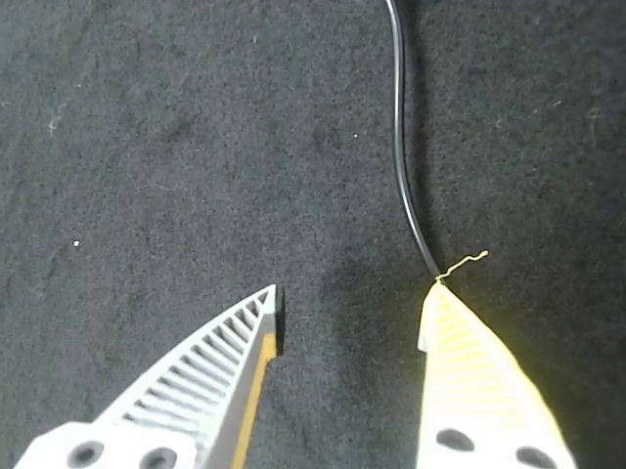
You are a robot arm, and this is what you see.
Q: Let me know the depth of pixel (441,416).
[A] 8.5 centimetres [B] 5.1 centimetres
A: [A]
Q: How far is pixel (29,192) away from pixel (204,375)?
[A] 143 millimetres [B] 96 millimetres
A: [A]
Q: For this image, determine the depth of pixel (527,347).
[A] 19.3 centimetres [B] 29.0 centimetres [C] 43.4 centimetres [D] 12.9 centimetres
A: [D]
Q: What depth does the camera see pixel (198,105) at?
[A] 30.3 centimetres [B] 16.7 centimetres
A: [B]
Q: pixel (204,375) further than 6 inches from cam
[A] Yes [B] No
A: [B]
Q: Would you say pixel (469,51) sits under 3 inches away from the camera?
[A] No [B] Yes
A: [A]
